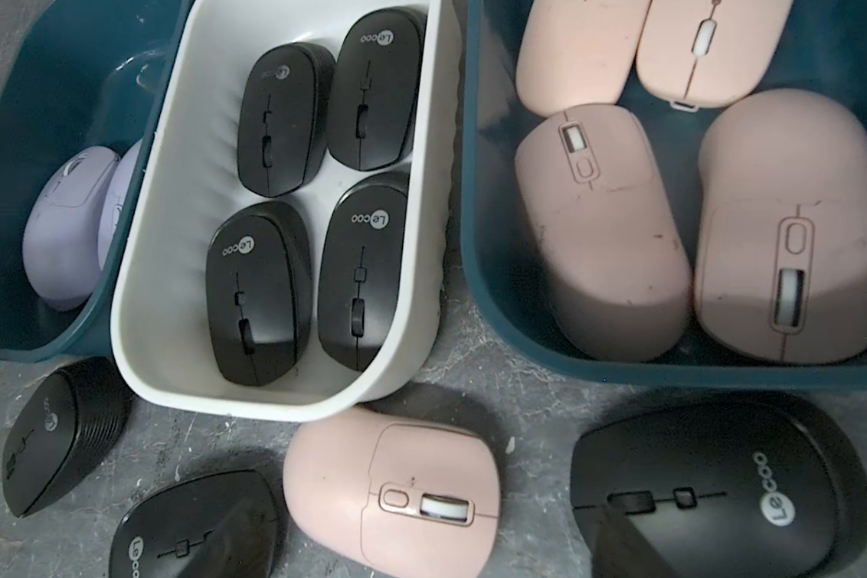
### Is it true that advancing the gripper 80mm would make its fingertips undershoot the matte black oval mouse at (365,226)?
Yes.

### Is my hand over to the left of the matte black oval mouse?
No.

